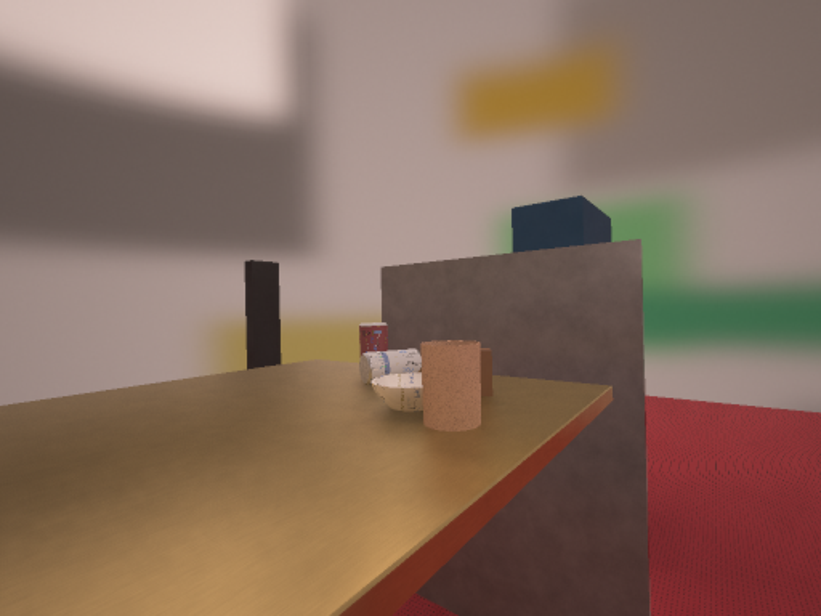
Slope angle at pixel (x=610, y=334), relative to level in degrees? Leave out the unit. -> 90
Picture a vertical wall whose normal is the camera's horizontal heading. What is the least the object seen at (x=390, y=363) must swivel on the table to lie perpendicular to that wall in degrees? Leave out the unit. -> 63
